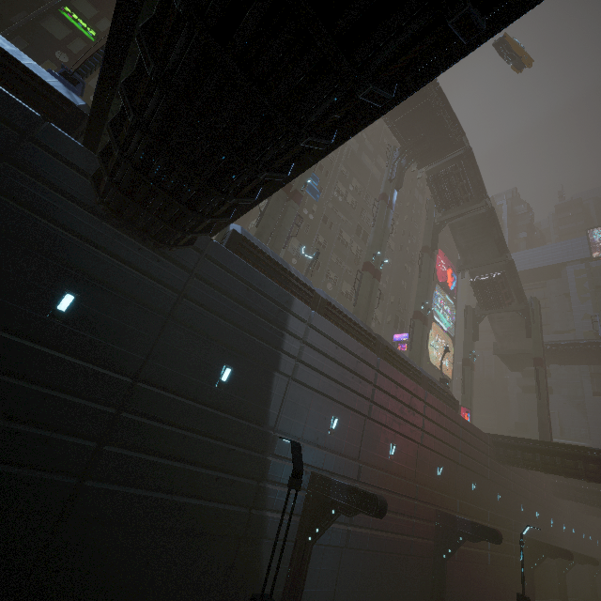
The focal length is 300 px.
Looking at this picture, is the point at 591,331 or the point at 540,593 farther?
the point at 591,331

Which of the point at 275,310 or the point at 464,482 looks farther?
the point at 464,482

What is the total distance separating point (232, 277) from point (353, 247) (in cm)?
2775

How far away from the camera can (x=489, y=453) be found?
27.1 metres

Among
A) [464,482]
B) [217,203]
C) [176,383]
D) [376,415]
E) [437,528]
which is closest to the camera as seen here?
[217,203]

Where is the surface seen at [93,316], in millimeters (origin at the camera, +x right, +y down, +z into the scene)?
(-6363, 505, 9234)

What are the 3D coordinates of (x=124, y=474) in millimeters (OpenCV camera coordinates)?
(-5223, 5167, 8914)

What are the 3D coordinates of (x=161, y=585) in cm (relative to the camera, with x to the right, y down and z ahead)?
(-426, 877, 925)

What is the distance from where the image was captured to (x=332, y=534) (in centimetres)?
1372

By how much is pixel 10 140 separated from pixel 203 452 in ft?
36.4

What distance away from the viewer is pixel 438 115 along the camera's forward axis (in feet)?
98.5

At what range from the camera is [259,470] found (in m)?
11.8

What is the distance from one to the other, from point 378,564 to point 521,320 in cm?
3621

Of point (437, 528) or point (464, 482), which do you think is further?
point (464, 482)

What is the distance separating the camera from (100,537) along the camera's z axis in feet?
27.8

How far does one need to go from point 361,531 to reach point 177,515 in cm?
986

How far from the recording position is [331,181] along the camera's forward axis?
36875mm

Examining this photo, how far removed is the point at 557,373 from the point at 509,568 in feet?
117

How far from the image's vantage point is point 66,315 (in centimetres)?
879

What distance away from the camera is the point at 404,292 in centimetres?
4128

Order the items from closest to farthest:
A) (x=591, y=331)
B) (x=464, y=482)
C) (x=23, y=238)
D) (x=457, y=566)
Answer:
(x=23, y=238) → (x=457, y=566) → (x=464, y=482) → (x=591, y=331)

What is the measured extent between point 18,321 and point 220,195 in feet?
21.4

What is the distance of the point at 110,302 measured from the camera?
959 centimetres
